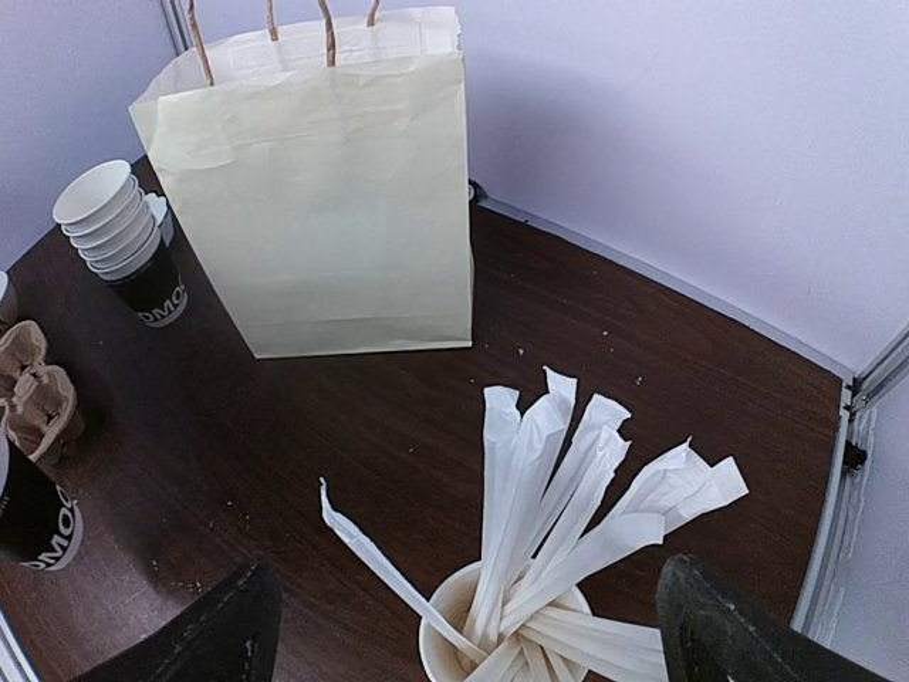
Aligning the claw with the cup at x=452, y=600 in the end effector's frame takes 0.01m left and 0.13m down.
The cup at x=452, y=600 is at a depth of 0.23m.
